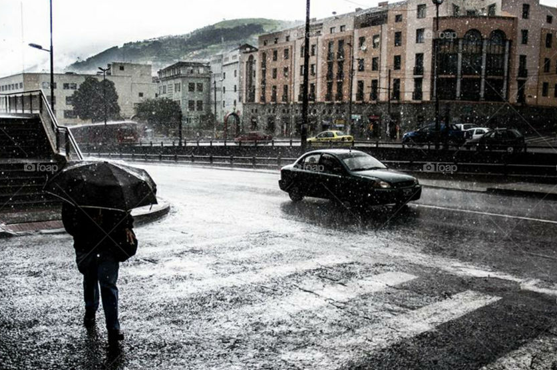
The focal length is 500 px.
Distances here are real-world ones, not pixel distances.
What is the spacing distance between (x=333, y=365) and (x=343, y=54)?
241ft

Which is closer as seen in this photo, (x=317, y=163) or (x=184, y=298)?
(x=184, y=298)

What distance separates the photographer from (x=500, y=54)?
6090 centimetres

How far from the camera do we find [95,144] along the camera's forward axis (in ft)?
199

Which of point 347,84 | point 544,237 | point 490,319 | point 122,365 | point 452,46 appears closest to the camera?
point 122,365

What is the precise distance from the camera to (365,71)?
2772 inches

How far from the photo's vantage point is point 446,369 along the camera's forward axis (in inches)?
164

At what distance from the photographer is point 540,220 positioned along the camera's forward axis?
11237mm

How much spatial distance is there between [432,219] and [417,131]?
3155 centimetres

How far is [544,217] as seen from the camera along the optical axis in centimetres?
1164

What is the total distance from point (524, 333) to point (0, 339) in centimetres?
513

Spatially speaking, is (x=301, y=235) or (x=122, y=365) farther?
(x=301, y=235)

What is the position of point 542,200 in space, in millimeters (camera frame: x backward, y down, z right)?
(-14785, 479, 7926)

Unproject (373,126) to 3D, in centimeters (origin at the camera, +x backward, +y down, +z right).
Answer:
(-6826, -804, 1306)

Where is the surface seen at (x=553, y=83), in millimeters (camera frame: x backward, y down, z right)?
(-64313, -13321, 35948)

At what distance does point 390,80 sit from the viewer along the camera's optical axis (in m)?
66.5

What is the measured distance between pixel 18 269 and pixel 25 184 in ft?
23.5

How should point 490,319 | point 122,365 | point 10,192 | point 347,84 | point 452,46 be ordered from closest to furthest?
point 122,365, point 490,319, point 10,192, point 452,46, point 347,84

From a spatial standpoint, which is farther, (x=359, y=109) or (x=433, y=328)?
(x=359, y=109)

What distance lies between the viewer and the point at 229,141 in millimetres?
58706

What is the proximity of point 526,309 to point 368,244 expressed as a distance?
3.62m

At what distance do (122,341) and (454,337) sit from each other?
126 inches

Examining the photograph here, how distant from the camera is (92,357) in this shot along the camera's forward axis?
4538 millimetres
